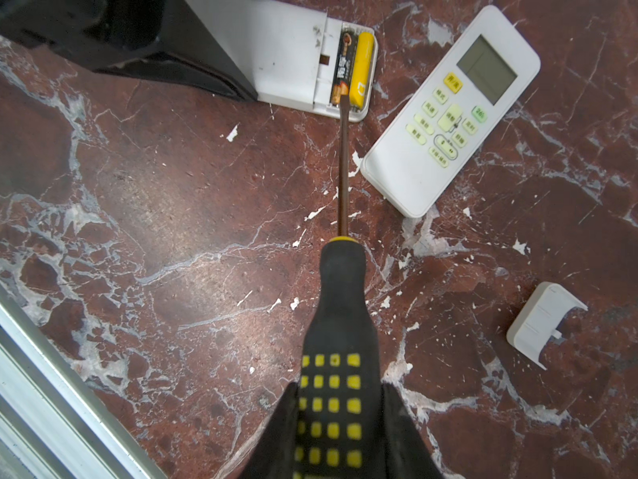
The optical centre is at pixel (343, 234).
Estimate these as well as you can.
<question>x, y, z in inches of the yellow battery relative to the camera (x right, y forward, z up)?</question>
<answer>(0.7, 6.8, 4.4)</answer>
<question>xyz of the white remote relative to the camera, in inches, axes x right, y forward, z up.</question>
<answer>(4.0, 7.0, 4.2)</answer>
